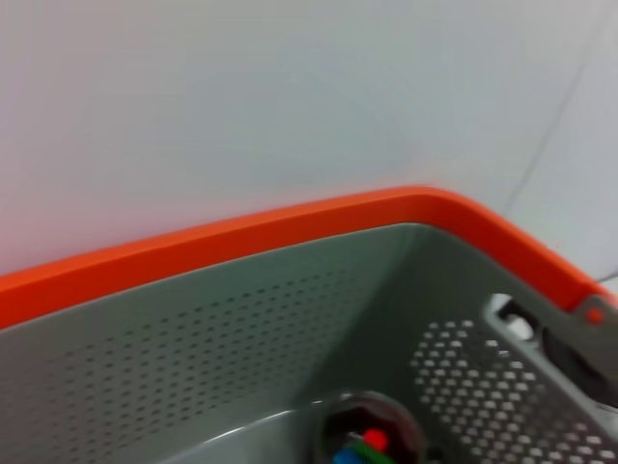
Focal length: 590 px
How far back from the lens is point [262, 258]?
I'd estimate 334 mm.
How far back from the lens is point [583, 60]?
I'd estimate 399 mm.
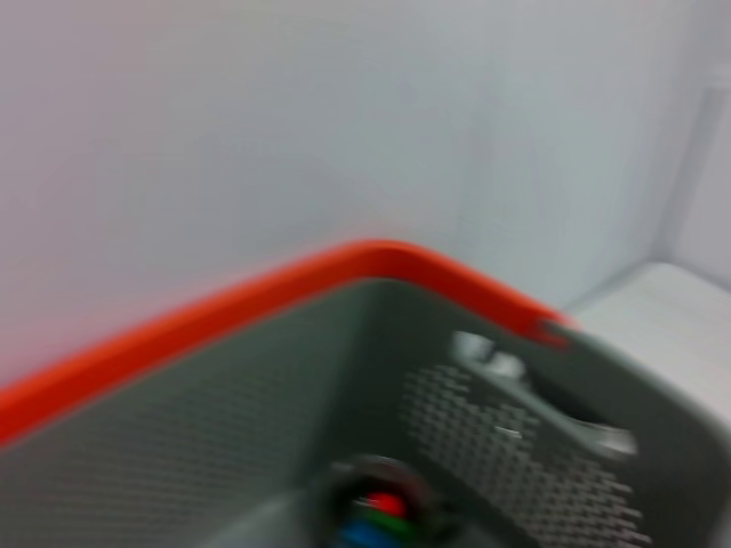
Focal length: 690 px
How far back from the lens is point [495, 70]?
I'd estimate 466 mm.
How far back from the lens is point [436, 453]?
I'd estimate 502 mm.
